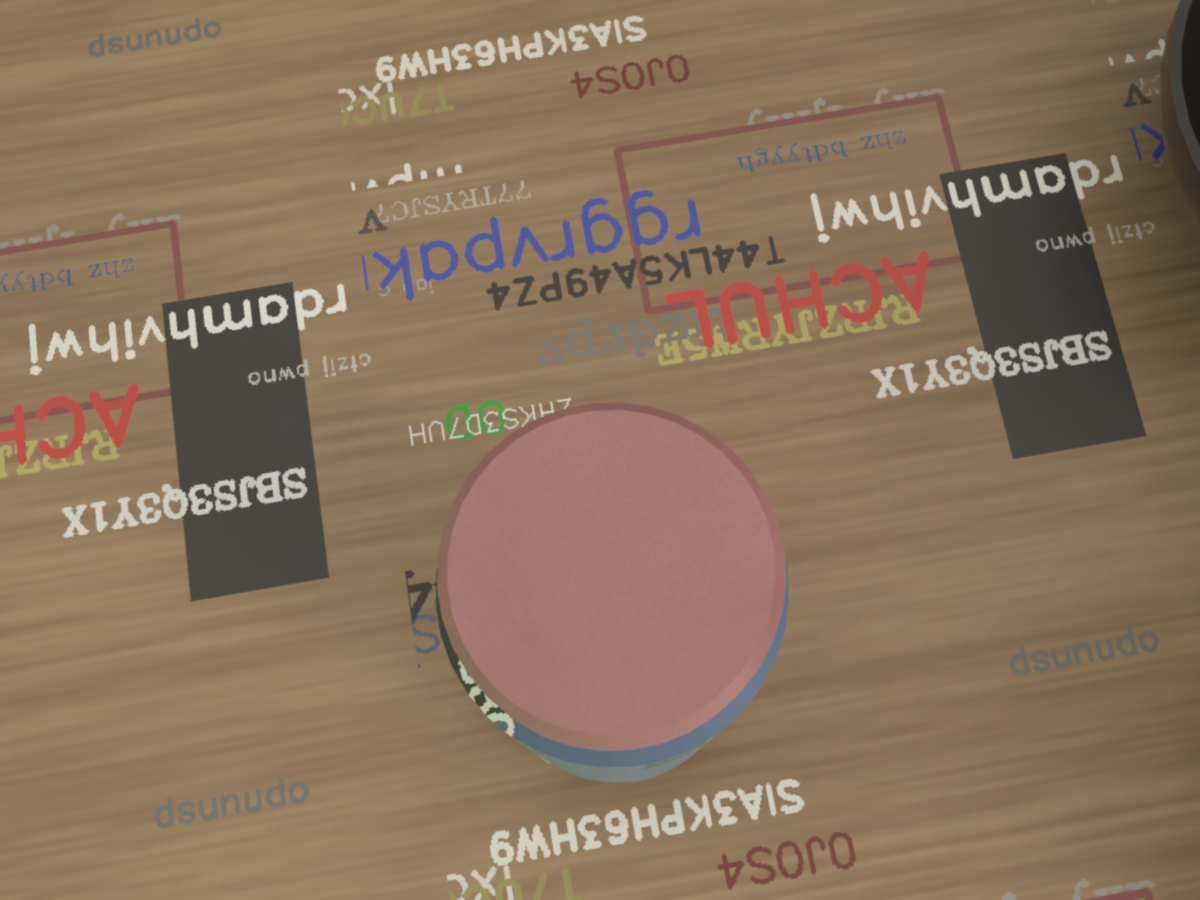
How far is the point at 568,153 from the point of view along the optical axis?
0.422 m

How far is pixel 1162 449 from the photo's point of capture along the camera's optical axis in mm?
395

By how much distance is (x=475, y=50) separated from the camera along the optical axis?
1.416 ft

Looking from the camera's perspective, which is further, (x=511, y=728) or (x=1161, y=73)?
(x=1161, y=73)

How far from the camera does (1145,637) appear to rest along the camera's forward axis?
38.2cm

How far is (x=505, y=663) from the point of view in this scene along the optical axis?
23.1 centimetres

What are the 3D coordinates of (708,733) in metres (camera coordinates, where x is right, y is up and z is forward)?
(0.019, -0.051, 0.246)

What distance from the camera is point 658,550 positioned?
0.773ft

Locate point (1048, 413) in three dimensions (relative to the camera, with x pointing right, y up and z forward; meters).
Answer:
(0.130, 0.011, 0.398)

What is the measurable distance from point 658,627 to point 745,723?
0.508 ft

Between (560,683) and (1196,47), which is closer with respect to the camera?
(560,683)

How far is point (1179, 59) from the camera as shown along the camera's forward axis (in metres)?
0.368

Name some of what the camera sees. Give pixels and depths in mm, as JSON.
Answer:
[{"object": "jar", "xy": [612, 588], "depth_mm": 234}]

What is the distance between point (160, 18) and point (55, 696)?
21.2cm

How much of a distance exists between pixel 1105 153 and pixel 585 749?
0.275 meters

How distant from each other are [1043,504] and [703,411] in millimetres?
100

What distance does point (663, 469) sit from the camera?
23.9 centimetres
